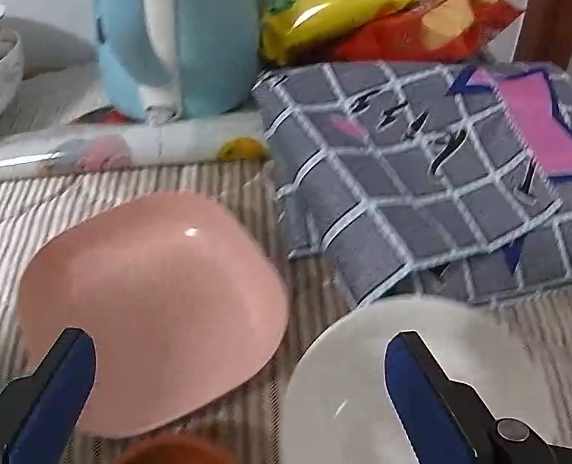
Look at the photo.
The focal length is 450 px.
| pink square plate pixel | (x=151, y=305) |
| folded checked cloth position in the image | (x=453, y=172) |
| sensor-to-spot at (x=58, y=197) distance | 31.6 centimetres |
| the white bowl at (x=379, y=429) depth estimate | 20.1 centimetres |
